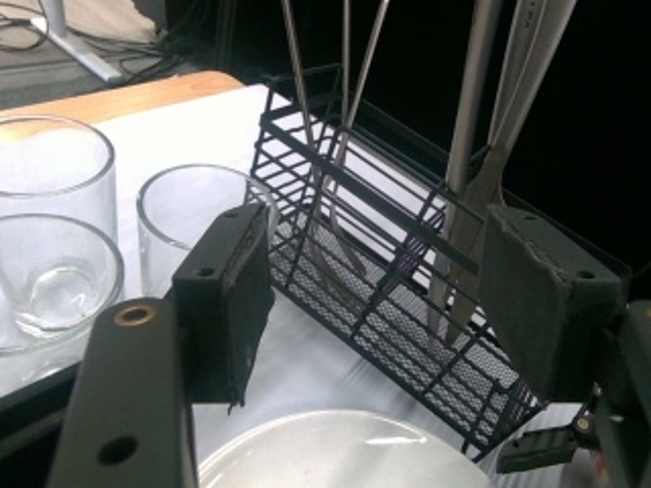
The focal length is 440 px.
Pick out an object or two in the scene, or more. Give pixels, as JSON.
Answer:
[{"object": "black wire basket", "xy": [395, 295]}]

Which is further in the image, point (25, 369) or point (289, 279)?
point (289, 279)

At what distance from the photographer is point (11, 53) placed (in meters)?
1.642

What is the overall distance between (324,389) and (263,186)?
0.438 ft

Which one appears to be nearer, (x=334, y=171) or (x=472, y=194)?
(x=334, y=171)

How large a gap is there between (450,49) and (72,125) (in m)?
1.099

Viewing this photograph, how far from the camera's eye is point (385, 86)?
131.1 cm

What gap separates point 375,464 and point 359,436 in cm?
1.7

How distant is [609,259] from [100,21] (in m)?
2.350

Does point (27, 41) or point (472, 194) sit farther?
point (27, 41)

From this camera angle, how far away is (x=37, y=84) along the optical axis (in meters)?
1.550

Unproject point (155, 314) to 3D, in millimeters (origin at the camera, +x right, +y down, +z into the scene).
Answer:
(-28, 11, 73)

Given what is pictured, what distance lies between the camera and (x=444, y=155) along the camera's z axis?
0.863 ft

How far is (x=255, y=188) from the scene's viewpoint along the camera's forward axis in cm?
22.8

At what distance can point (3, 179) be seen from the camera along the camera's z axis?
8.45 inches

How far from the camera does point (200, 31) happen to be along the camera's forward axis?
5.465 ft

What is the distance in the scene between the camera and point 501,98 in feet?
0.771

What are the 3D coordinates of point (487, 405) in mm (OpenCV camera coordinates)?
(101, 101, 269)
